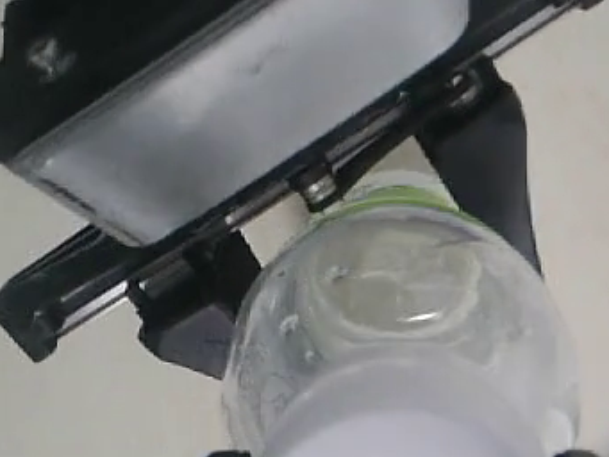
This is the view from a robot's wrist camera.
Operator: What's the camera's distance to point (604, 182), in inches? Use a full sentence.
Robot: Relative to the camera, point (604, 182) sits at a depth of 13 inches.
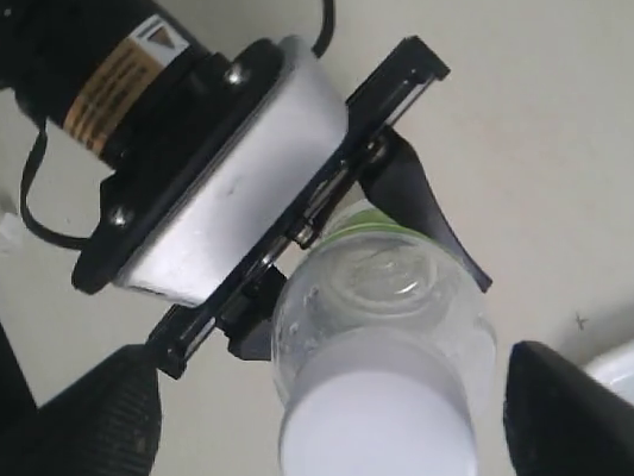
Operator: What's the camera's distance to point (280, 121), in inches? Use a full sentence.
Robot: Relative to the camera, point (280, 121) sits at a depth of 5 inches.
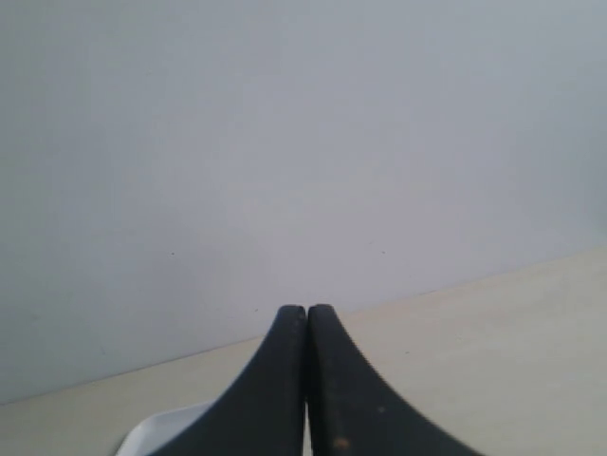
Operator: What's the camera's distance to point (554, 369), in inches? Use a full sentence.
Robot: Relative to the camera, point (554, 369) sits at a depth of 19 inches.
